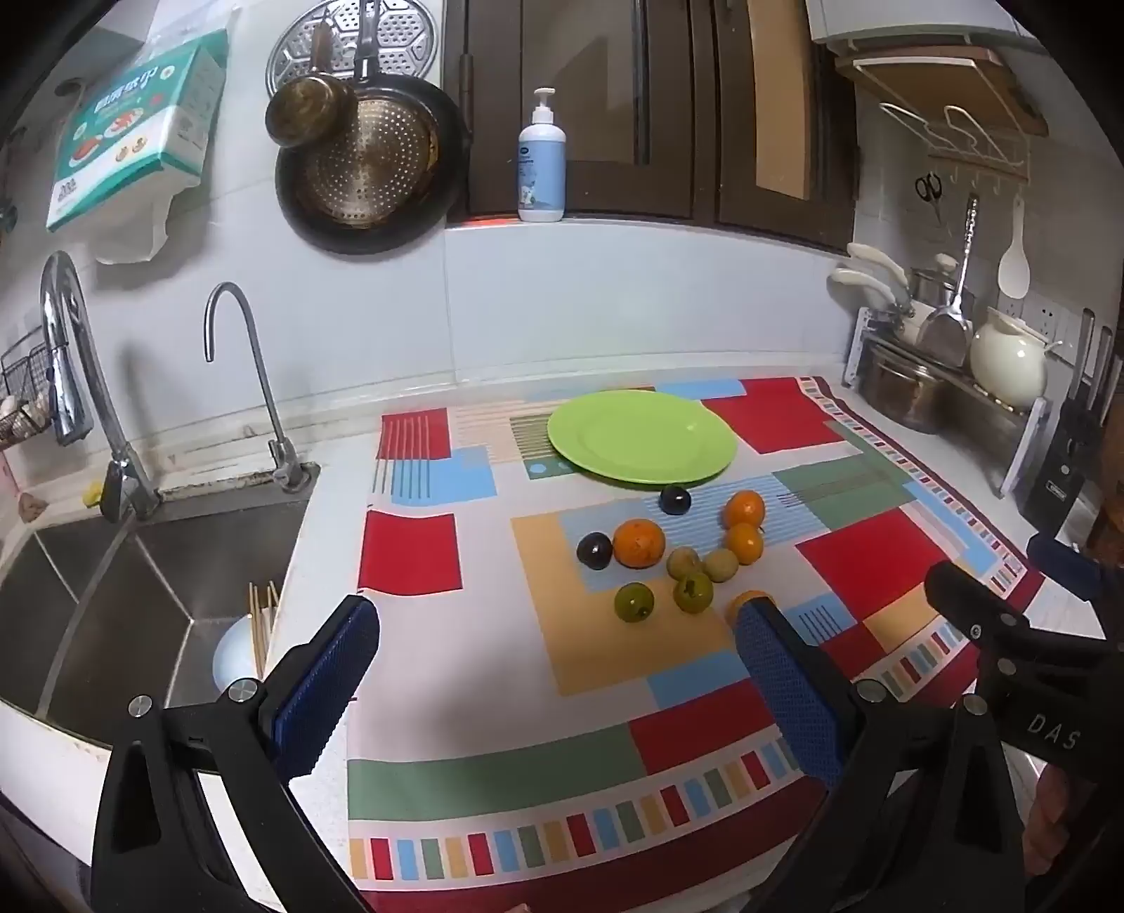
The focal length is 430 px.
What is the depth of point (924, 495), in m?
0.410
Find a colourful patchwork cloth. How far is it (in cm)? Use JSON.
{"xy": [544, 753], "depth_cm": 21.2}
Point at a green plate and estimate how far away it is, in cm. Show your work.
Pixel: (626, 435)
Edge pixels: (547, 426), (735, 447)
Size in pixels = sqrt((735 - 547)^2 + (447 - 426)^2) = 189 px
Actual size ≈ 22.0 cm
Depth = focal length * actual size / size in pixels = 430 * 22.0 / 189 = 50.1 cm
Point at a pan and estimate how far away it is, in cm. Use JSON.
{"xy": [380, 182], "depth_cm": 35.3}
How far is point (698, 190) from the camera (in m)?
0.534
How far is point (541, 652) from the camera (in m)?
0.273
